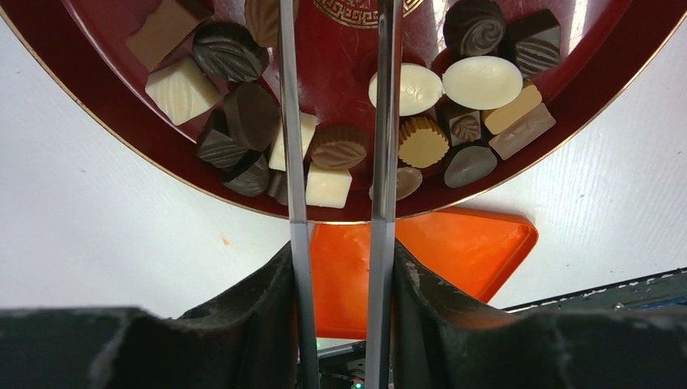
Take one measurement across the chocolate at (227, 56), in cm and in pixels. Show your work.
Real span: about 2.5 cm
Opposite edges: (220, 75), (241, 26)
Apparent span = sqrt((241 - 220)^2 + (75 - 26)^2) = 53 px
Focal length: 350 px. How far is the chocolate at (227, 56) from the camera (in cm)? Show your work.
Distance = focal length * real span / apparent span = 350 * 2.5 / 53 = 16.5 cm
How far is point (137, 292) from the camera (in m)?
0.302
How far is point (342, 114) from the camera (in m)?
0.205
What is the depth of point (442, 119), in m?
0.204
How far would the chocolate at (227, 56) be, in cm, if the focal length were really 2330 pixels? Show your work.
Distance = focal length * real span / apparent span = 2330 * 2.5 / 53 = 109.9 cm
